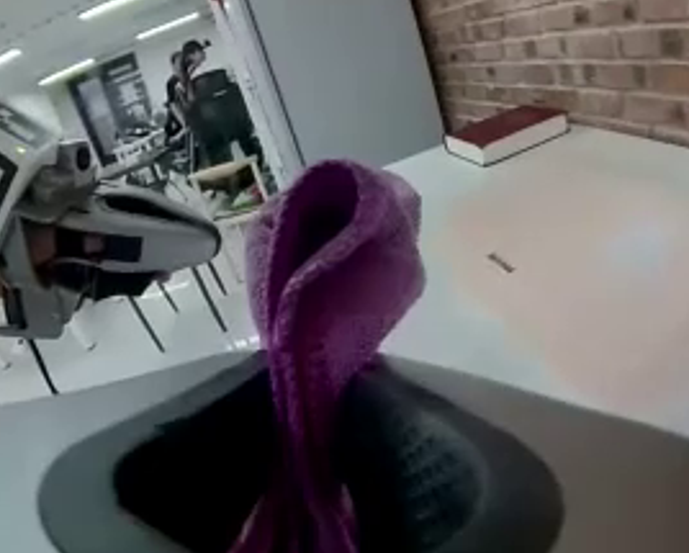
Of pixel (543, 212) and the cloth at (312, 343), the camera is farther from pixel (543, 212).
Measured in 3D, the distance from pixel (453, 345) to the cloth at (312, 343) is 34.2cm.
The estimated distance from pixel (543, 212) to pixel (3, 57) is 535.9cm.
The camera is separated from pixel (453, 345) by 40.5cm.
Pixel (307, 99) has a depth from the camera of 109.6cm.
